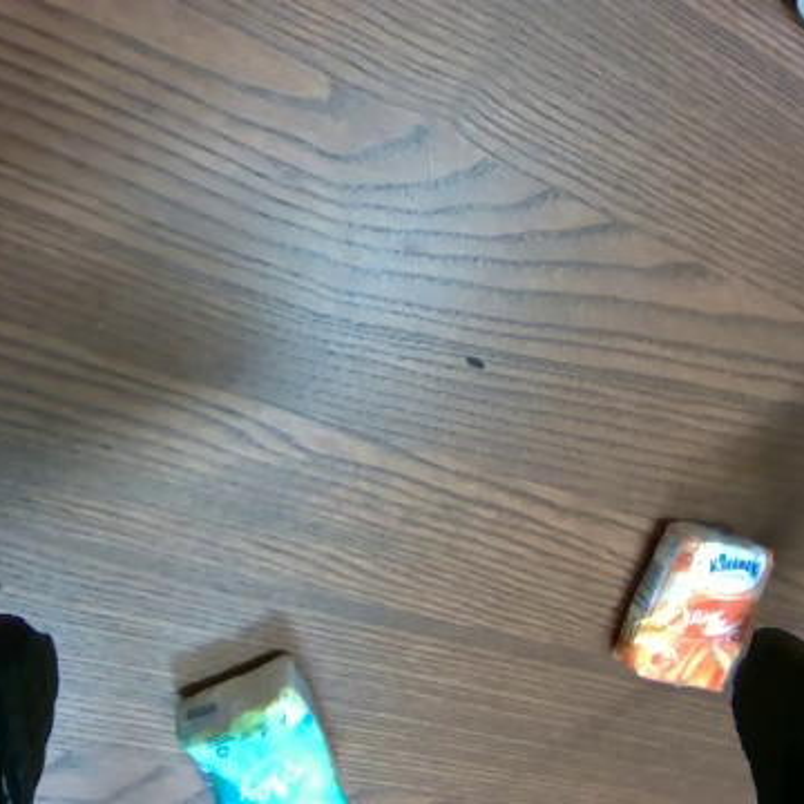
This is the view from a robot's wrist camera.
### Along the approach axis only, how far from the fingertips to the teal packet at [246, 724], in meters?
Approx. 0.125 m

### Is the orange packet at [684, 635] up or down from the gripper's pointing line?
Down

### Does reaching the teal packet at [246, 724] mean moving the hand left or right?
Left

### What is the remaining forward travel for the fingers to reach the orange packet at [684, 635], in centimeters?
Approx. 18.4 cm

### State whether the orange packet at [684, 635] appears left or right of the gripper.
Right

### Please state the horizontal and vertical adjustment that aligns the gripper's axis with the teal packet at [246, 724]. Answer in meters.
0.054 m left / 0.162 m down

